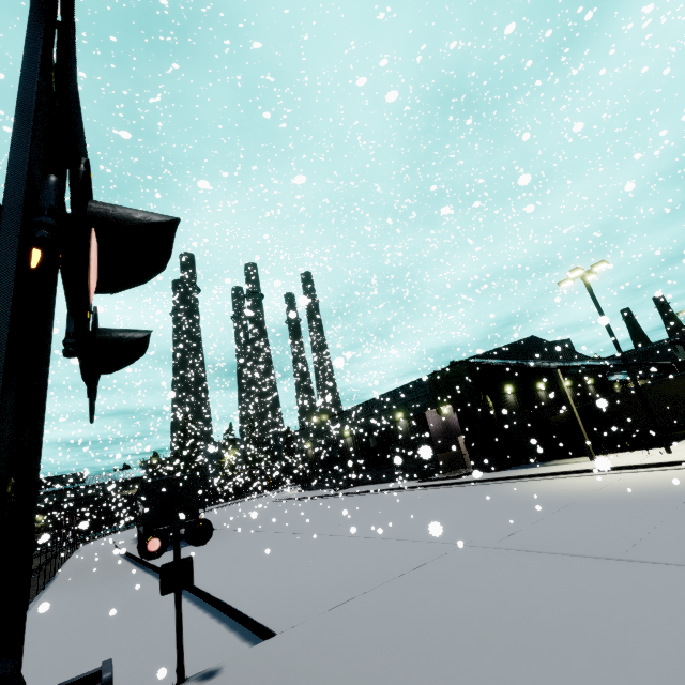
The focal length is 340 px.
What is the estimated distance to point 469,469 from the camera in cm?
2623

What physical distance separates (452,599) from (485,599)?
1.79 feet

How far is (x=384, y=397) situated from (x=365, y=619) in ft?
89.8

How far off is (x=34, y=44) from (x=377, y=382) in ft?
19.2

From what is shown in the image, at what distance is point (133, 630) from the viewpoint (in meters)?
8.54

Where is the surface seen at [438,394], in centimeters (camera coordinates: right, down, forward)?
(769, 417, 2750)

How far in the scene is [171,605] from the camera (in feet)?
33.6

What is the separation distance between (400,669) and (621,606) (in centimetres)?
307

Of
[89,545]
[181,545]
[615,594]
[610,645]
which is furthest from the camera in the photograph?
[89,545]

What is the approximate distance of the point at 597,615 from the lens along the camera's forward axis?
4461mm

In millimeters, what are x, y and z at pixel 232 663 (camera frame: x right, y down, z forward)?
(-1660, 4852, 5184)

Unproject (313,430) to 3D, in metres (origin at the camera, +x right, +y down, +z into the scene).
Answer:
(-3.83, 11.49, 44.56)

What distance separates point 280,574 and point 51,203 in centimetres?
1059

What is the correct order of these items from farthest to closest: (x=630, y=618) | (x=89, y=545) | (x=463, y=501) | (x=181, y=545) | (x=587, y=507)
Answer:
(x=89, y=545) > (x=181, y=545) > (x=463, y=501) > (x=587, y=507) > (x=630, y=618)

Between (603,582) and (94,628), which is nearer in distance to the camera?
(603,582)

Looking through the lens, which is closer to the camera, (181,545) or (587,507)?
(587,507)

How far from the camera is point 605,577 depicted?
547cm

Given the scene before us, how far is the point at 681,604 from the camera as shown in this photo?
436 cm

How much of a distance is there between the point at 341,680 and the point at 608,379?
46.8 m

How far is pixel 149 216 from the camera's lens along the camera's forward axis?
1.34 metres

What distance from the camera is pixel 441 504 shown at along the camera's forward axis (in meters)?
16.6

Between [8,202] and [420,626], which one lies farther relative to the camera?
[420,626]

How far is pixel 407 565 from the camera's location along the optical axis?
7930mm
